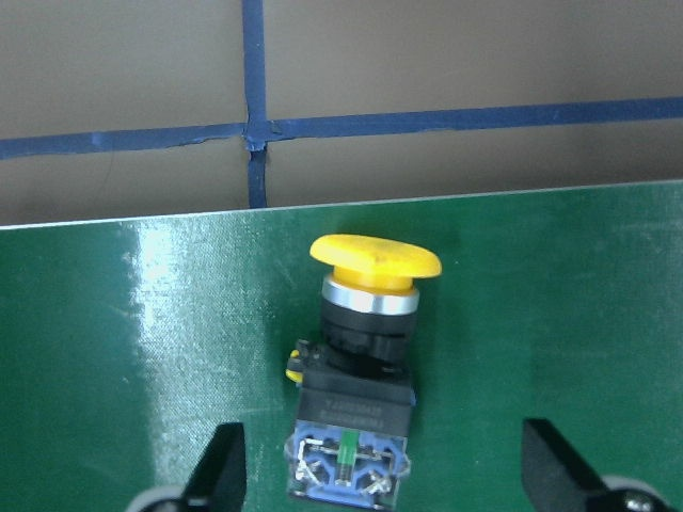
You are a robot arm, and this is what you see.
Euclidean distance to the yellow-capped button at (380,266) from fingertips (cm): 5.5
